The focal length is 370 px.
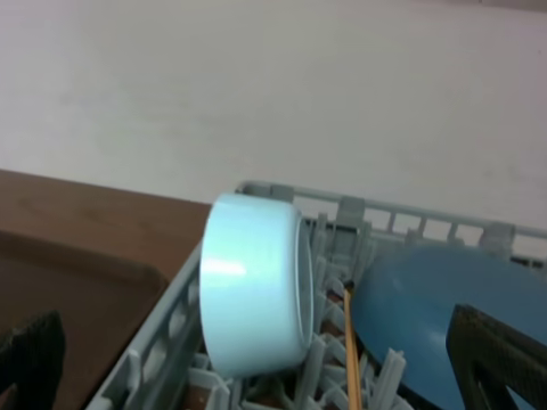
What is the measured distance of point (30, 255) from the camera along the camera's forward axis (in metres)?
0.433

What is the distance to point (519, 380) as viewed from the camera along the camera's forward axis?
71mm

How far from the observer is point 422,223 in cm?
47.7

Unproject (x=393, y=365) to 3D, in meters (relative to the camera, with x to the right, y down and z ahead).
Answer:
(0.080, 0.107, 0.249)

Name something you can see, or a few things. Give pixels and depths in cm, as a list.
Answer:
- rack [160,335]: 23.8 cm
- wall [263,92]: 57.0 cm

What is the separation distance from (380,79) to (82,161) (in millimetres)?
518

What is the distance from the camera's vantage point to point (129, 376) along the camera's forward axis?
20.7 centimetres

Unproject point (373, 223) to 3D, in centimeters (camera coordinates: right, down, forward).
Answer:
(13.0, 2.5, 49.1)

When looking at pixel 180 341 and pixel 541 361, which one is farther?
pixel 180 341

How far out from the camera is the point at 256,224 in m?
0.208

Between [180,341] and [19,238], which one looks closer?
[180,341]

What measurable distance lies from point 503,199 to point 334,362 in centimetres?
42.4

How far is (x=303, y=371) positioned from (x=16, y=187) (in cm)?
58.4

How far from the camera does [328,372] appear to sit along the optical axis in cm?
32.6

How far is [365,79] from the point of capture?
549mm

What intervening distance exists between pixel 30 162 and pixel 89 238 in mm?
285

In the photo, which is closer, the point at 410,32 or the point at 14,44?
the point at 410,32

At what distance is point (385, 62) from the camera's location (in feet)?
1.766
